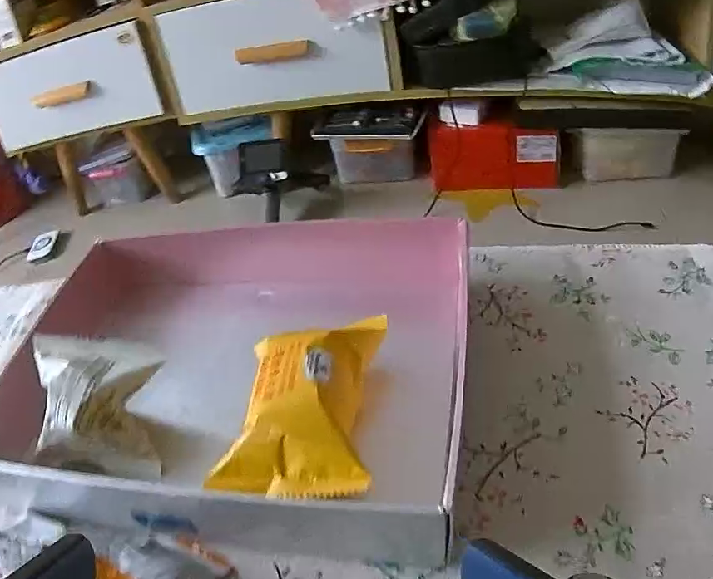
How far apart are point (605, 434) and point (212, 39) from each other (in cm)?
89.2

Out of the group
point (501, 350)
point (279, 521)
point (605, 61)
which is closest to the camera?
point (279, 521)

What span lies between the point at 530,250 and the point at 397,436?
0.579 feet

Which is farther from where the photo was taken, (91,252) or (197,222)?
(197,222)

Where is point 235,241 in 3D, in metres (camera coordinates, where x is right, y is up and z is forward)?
(-0.077, 0.032, 0.393)

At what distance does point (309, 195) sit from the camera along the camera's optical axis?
1.140m

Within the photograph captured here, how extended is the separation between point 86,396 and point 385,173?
91.2cm

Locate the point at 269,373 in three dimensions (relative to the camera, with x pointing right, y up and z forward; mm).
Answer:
(-40, -38, 280)

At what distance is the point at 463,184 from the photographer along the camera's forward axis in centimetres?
108.4

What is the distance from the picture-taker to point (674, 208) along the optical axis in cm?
100.0

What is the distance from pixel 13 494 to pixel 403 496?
197mm

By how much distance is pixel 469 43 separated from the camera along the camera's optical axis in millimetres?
907

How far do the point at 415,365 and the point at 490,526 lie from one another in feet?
0.344

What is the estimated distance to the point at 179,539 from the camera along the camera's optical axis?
0.255 m

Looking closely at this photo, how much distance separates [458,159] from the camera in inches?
41.58

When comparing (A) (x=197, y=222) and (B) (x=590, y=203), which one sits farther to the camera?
(A) (x=197, y=222)

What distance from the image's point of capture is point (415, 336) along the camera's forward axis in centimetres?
35.1

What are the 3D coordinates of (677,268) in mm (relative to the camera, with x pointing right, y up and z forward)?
(217, 22, 378)

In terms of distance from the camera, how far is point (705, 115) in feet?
3.237

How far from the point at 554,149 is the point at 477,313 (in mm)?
760

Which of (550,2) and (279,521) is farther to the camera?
(550,2)

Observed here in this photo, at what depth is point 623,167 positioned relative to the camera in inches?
41.52

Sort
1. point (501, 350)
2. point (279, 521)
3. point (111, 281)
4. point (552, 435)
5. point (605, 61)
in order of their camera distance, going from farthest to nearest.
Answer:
point (605, 61), point (111, 281), point (501, 350), point (552, 435), point (279, 521)
